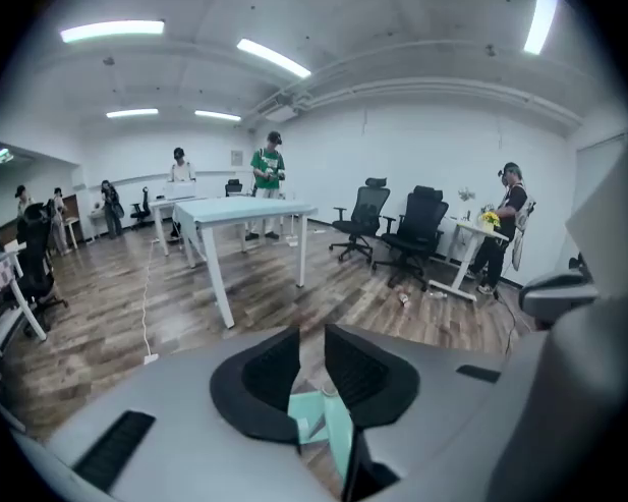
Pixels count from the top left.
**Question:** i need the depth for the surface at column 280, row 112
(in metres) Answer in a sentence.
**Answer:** The surface at column 280, row 112 is at a depth of 3.079 m.

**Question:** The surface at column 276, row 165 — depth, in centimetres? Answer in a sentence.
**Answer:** The range from the camera to the surface at column 276, row 165 is 229.2 cm.

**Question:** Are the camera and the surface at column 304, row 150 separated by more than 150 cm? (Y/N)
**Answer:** Y

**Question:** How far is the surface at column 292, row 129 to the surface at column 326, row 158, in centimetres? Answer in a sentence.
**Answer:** From the surface at column 292, row 129 to the surface at column 326, row 158 it is 159.0 cm.

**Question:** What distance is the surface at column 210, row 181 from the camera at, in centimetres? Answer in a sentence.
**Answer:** The camera sees the surface at column 210, row 181 at a depth of 423.0 cm.

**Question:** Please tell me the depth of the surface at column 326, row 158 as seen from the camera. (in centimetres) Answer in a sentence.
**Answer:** The surface at column 326, row 158 has a depth from the camera of 333.2 cm.

